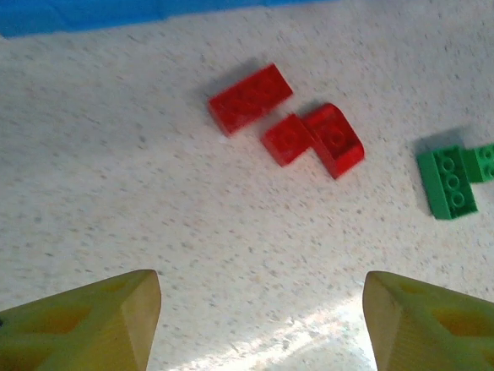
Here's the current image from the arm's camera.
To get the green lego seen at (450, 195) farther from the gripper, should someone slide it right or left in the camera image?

Right.

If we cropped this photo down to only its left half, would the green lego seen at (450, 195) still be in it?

No.

